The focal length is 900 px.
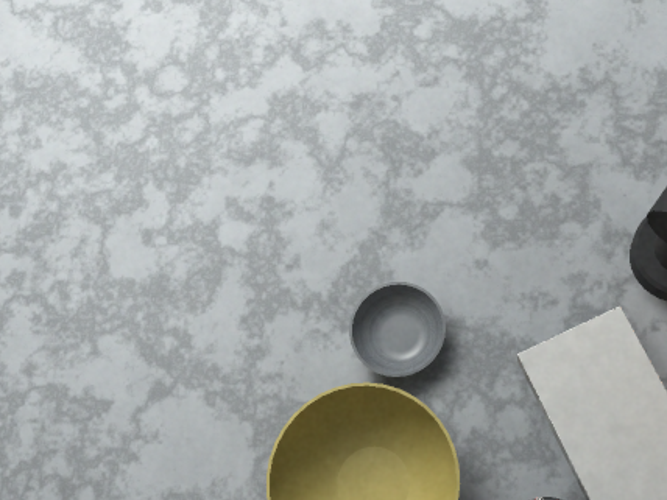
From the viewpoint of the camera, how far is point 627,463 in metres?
0.79

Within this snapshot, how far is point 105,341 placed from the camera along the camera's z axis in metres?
0.97

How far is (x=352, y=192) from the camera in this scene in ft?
3.18

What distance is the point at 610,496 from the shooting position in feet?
2.59

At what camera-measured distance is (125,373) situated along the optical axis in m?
0.96
